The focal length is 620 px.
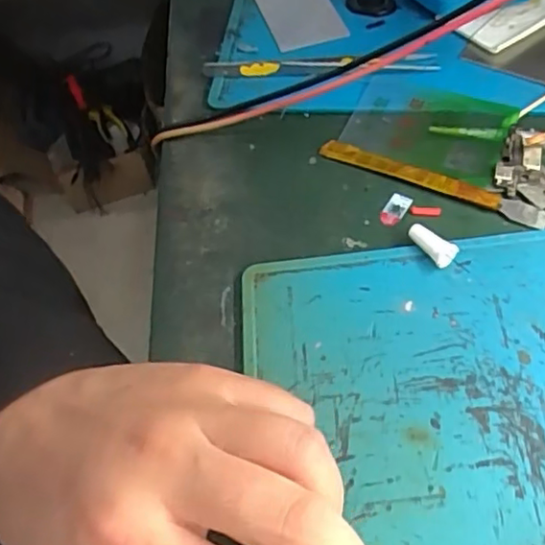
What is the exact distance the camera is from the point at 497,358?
0.243m

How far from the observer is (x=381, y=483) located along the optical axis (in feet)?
0.728

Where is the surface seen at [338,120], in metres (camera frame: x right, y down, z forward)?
(0.037, -0.085, 0.344)

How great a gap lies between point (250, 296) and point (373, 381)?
0.069m

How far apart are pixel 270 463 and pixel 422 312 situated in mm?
110

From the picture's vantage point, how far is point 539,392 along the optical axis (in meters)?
0.232

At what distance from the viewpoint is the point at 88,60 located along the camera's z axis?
5.159 feet

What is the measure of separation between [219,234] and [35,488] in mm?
143

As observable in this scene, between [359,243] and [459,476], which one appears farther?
[359,243]

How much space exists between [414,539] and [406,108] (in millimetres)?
222

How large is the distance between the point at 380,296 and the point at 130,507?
13.8 centimetres

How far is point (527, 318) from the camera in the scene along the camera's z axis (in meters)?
0.251

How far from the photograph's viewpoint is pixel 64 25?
155.6 centimetres

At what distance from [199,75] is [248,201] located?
106 millimetres

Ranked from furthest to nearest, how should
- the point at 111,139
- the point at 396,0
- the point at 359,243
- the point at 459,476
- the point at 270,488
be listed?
the point at 111,139 → the point at 396,0 → the point at 359,243 → the point at 459,476 → the point at 270,488

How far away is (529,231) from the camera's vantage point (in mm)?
278

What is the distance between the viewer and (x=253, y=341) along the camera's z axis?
0.872 feet

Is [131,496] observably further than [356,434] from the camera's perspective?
No

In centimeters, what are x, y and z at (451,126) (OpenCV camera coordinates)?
(9.5, -7.8, 31.9)

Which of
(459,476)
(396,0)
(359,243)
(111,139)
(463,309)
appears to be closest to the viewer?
(459,476)

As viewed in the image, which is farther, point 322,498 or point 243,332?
point 243,332

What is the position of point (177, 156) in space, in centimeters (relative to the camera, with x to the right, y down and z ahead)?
(-5.0, -6.1, 34.0)

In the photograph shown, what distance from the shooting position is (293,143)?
0.339 meters
